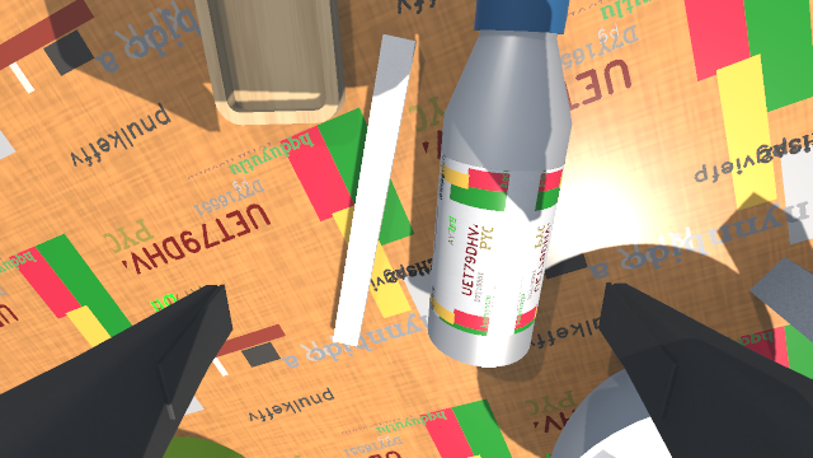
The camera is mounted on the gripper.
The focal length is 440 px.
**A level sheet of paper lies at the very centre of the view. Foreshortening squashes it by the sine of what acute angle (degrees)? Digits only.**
66

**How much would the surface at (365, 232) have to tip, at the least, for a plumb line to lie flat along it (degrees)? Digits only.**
90

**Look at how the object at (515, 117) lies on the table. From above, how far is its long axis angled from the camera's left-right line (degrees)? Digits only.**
87

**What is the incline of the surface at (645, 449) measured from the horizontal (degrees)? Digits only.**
0

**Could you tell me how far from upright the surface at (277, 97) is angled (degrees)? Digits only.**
90

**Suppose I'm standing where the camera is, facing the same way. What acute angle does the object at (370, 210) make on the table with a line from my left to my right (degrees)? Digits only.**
79

